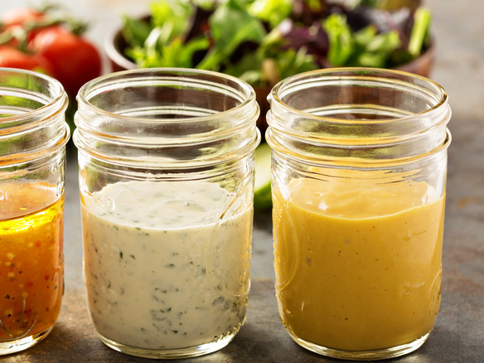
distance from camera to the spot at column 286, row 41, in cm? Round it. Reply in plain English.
The camera depth at the spot at column 286, row 41 is 70 cm.

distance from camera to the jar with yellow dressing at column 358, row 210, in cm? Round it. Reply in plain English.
The camera depth at the jar with yellow dressing at column 358, row 210 is 47 cm.

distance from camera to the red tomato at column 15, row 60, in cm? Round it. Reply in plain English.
The camera depth at the red tomato at column 15, row 60 is 76 cm.

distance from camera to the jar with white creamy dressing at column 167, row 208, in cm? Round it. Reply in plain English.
The camera depth at the jar with white creamy dressing at column 167, row 208 is 48 cm.

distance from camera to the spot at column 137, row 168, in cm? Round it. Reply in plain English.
The camera depth at the spot at column 137, row 168 is 47 cm.

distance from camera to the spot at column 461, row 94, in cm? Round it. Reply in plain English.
The camera depth at the spot at column 461, row 94 is 79 cm.

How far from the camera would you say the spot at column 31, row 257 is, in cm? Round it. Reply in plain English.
From the viewpoint of this photo, the spot at column 31, row 257 is 48 cm away.

